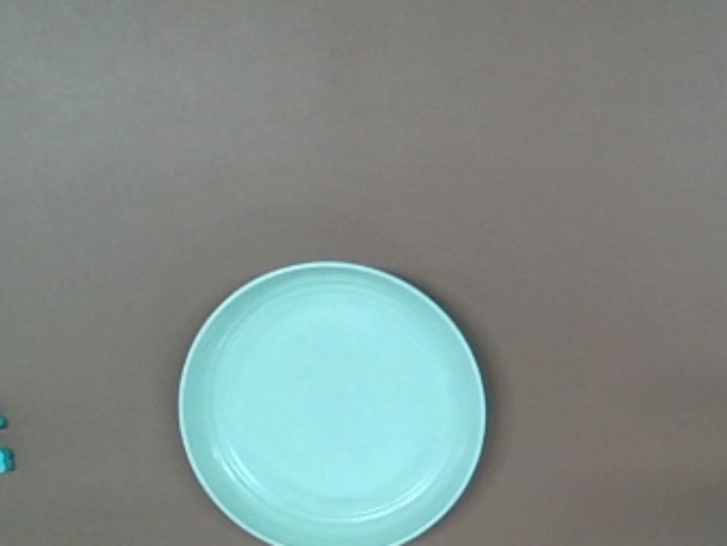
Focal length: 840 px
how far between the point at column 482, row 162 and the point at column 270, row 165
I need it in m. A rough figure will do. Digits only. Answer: 0.14
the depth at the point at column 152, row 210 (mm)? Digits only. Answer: 573
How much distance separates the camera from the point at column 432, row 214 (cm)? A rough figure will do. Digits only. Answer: 55
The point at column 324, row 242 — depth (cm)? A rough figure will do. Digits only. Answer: 56
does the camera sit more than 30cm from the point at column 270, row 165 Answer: Yes
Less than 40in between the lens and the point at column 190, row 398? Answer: Yes
